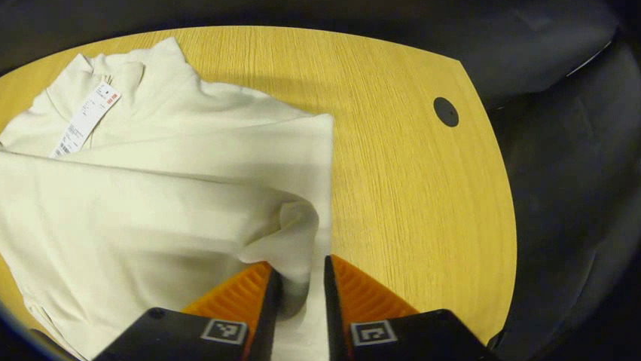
Operator: Please tell me the depth of the spot at column 370, row 107 as seen from the camera. (in centimetres)
Robot: 26.6 centimetres
Operator: What is the depth value of the spot at column 204, row 5? (in centimetres)
Robot: 19.2 centimetres
Operator: Compute the norm of the vector from the spot at column 370, row 107 to the spot at column 234, row 292. (in centimetres)
Robot: 25.1 centimetres
Operator: Could you estimate how far the spot at column 191, row 290 is from the camera? (in centimetres)
Robot: 16.1 centimetres
